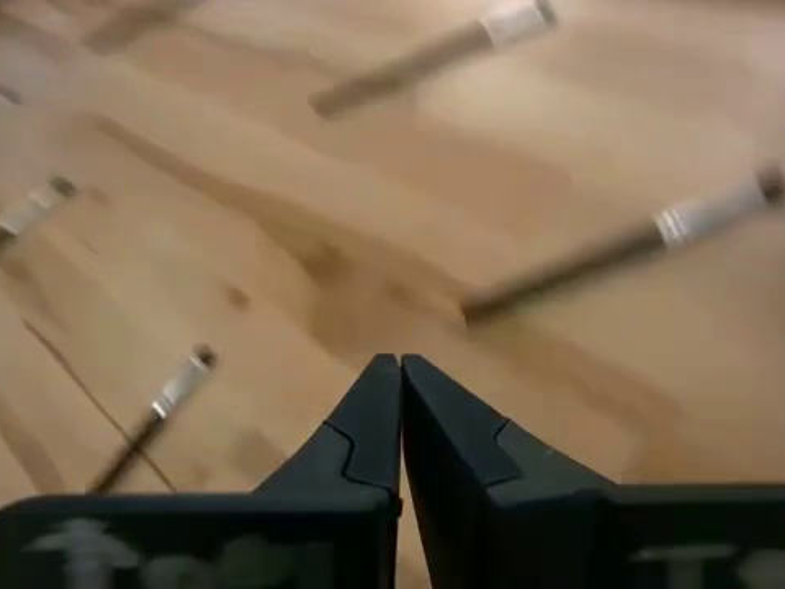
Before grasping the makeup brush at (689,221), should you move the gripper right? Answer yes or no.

Yes

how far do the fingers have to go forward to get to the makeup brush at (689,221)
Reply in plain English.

The makeup brush at (689,221) lies ahead of the gripper tips, along the gripper axis, by 11.0 cm.

